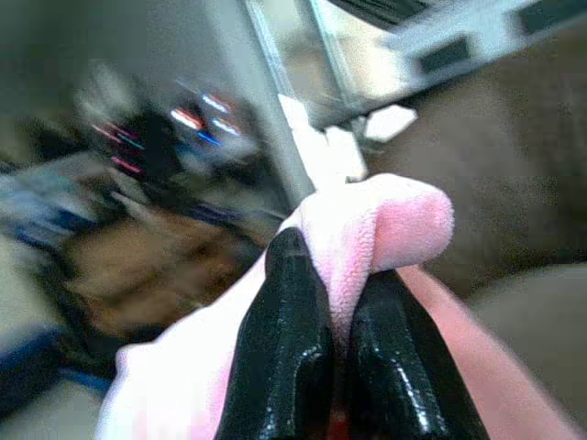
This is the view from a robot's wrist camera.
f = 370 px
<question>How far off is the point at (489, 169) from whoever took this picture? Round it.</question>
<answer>Looking through the camera, the point at (489, 169) is about 0.58 metres away.</answer>
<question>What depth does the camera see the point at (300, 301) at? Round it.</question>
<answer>From where the picture was taken, the point at (300, 301) is about 0.06 metres away.</answer>
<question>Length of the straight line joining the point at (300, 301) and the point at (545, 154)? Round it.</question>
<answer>The distance of the point at (300, 301) from the point at (545, 154) is about 0.63 metres.</answer>
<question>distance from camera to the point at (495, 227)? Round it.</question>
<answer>The depth of the point at (495, 227) is 0.58 metres.</answer>
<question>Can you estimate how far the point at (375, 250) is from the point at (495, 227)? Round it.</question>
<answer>distance from the point at (495, 227) to the point at (375, 250) is roughly 0.59 metres</answer>
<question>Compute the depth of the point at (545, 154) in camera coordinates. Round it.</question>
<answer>Judging by eye, the point at (545, 154) is 0.56 metres from the camera.</answer>
